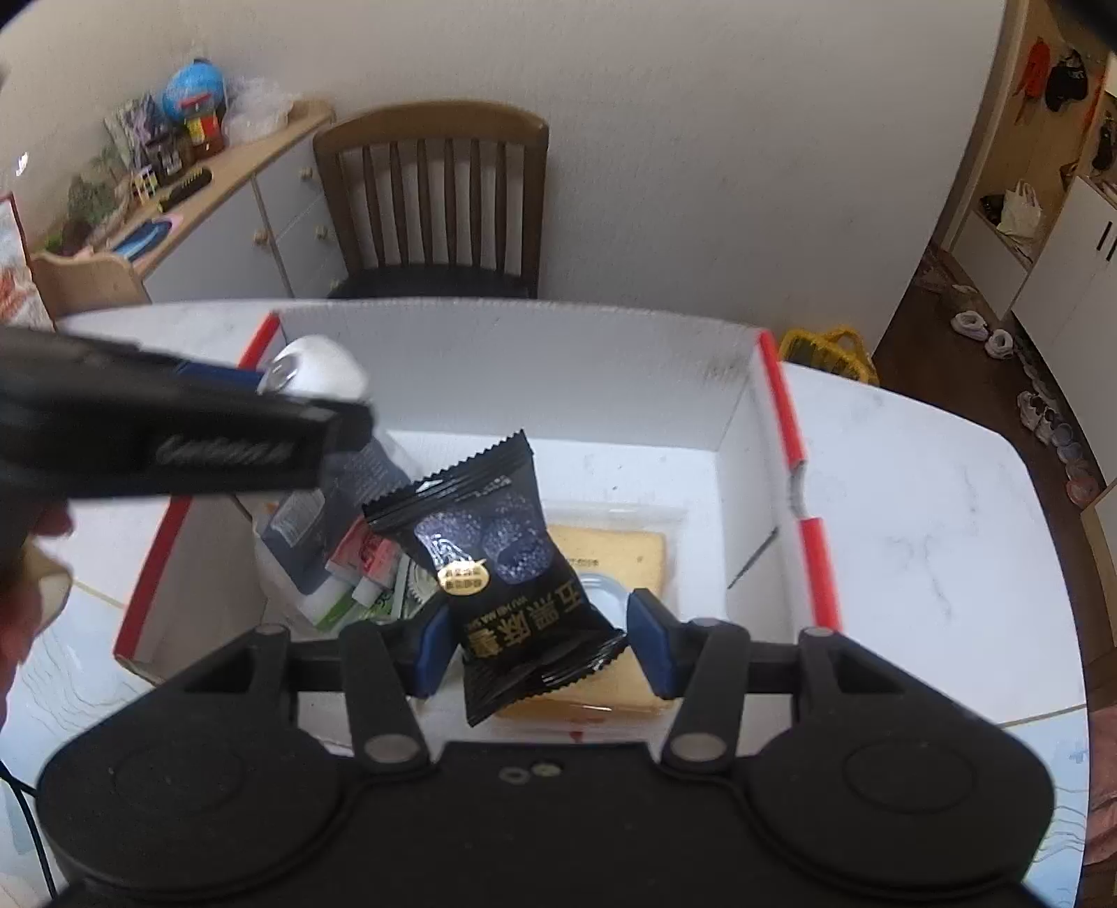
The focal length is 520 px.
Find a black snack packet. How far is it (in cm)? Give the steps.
Location: (529, 628)
Endpoints: (442, 470), (552, 689)
Apparent span = sqrt((552 - 442)**2 + (689 - 470)**2) = 245 px
Physical span ~ 6.6 cm
Depth = focal length * physical span / apparent span = 520 * 6.6 / 245 = 14.0 cm
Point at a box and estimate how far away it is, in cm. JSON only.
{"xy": [653, 411], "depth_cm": 31.2}
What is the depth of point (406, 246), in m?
0.99
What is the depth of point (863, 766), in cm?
4.7
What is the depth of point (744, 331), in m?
0.25
